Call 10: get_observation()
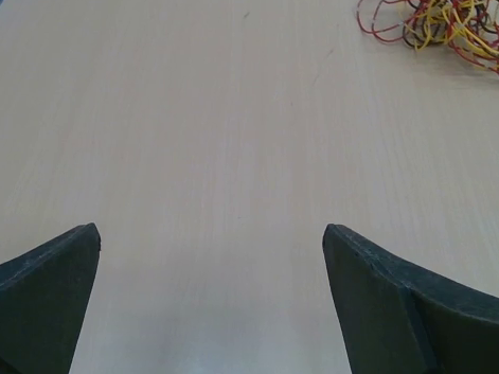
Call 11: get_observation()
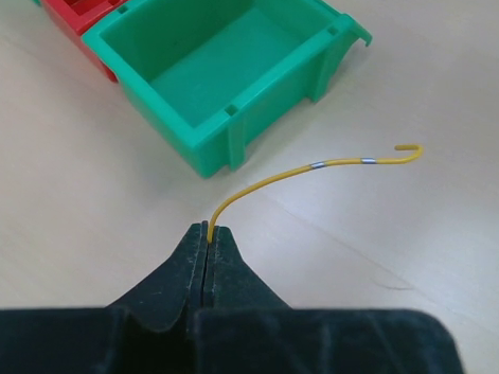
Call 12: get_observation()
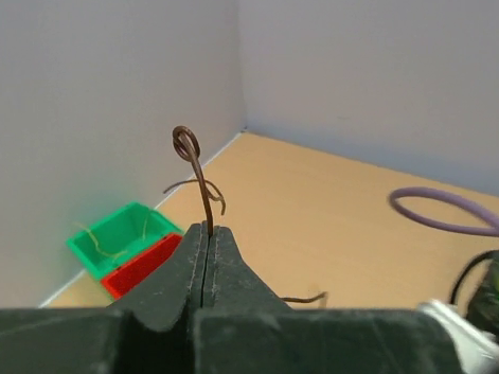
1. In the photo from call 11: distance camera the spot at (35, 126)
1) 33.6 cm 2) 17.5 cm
1
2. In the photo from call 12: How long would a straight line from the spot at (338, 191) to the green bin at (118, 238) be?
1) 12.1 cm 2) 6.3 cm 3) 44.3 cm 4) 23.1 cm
3
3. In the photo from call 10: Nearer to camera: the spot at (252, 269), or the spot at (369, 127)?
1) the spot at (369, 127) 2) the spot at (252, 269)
2
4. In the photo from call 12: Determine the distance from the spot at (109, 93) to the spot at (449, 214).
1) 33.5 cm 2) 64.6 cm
2
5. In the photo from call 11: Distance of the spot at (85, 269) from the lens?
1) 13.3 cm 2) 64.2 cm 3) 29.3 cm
3
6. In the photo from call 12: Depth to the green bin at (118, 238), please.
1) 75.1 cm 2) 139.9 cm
1
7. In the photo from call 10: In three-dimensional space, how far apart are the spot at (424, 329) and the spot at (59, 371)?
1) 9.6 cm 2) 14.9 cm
1
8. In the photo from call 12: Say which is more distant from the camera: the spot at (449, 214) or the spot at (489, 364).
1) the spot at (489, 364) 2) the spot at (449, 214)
2
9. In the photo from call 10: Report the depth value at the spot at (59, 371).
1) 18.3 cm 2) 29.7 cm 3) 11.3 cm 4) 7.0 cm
3
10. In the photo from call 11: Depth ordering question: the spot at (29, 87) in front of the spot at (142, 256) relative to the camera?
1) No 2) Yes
1
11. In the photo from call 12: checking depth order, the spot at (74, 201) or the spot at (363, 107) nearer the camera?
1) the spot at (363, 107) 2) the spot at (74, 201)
2
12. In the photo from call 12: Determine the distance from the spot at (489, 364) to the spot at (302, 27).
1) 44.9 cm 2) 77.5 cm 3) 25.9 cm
2
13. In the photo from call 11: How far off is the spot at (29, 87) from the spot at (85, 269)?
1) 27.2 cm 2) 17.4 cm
2
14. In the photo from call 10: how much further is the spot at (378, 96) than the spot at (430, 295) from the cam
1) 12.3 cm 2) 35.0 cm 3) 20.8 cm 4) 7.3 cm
3
